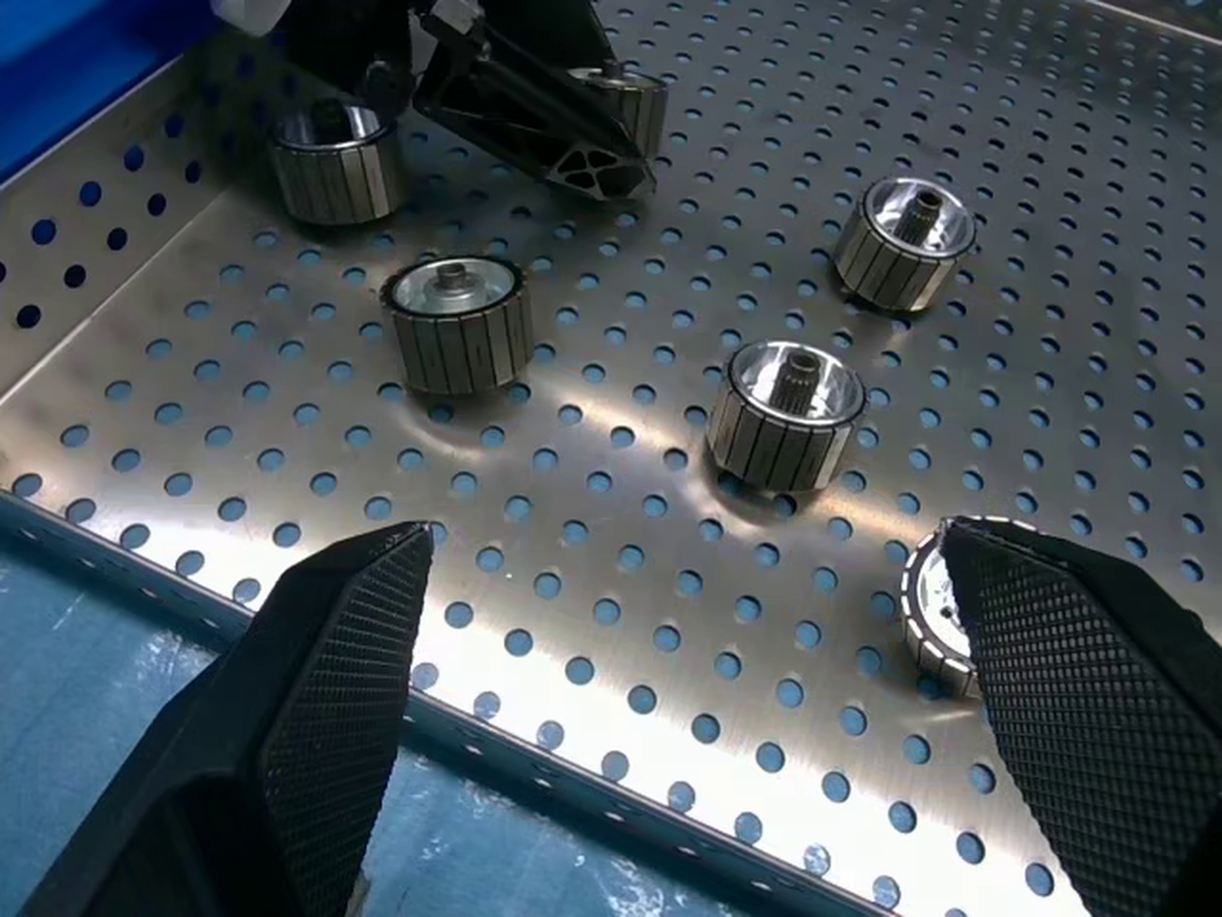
**Question:** What's the ribbed silver roller at 787,409's width?
**Answer:** 33 mm.

**Question:** Give me the range from the camera to the ribbed silver roller at 787,409.
**Answer:** 192 mm.

